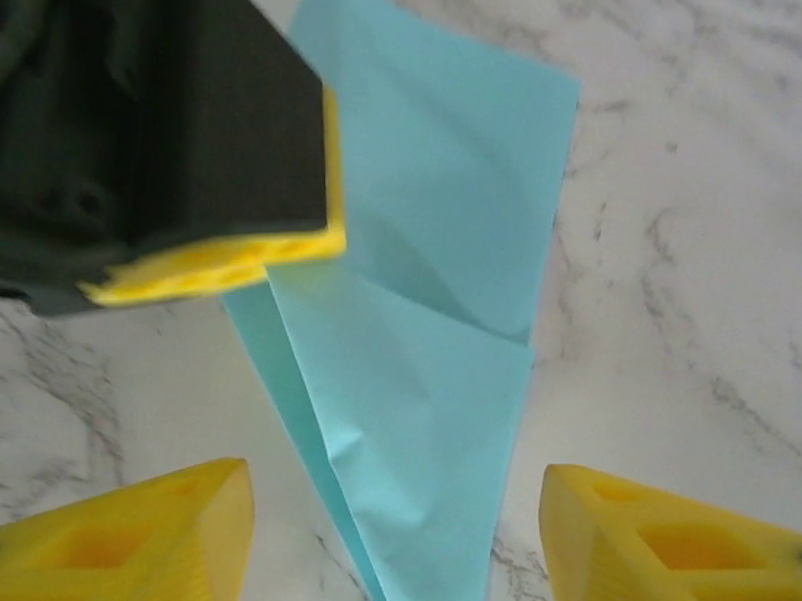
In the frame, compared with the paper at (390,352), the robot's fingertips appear lower.
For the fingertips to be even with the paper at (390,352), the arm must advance 0.067 metres.
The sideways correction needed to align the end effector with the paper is 0.003 metres to the left.
